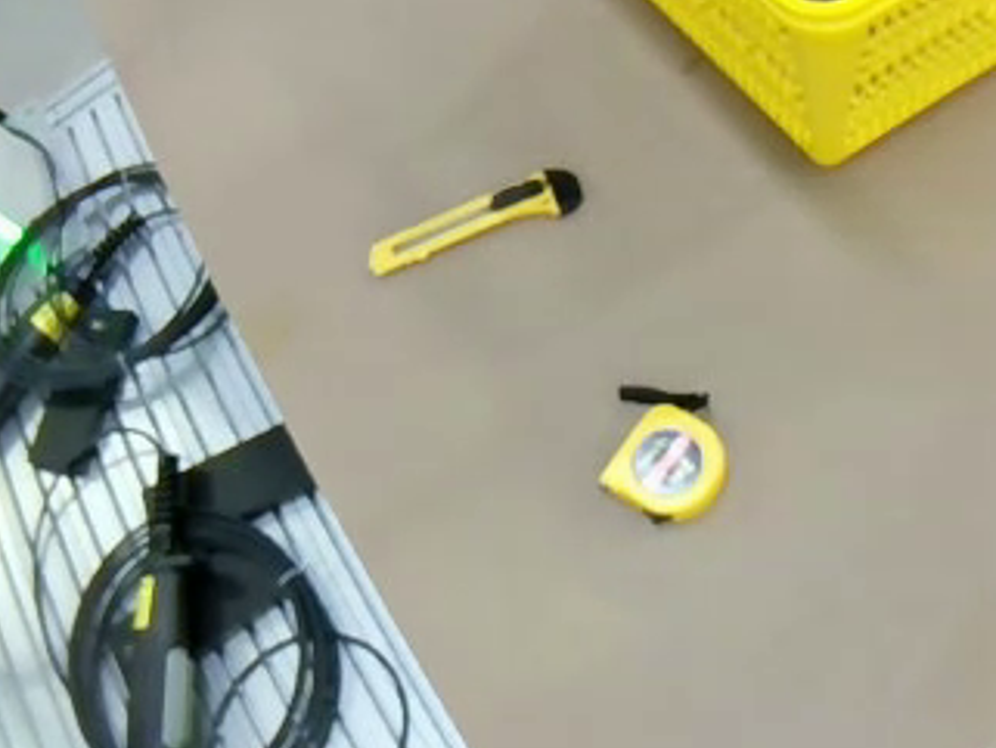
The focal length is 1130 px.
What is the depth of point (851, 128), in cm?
65.4
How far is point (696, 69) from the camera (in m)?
0.738
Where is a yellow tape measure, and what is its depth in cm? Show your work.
Position in the image: (665, 470)
Opposite edges: (657, 520), (672, 396)
Apparent size = sqrt((672 - 657)^2 + (520 - 396)^2) = 125 px
Actual size: about 7.1 cm
Depth = focal length * actual size / apparent size = 1130 * 7.1 / 125 = 64.2 cm
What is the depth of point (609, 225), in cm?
70.3
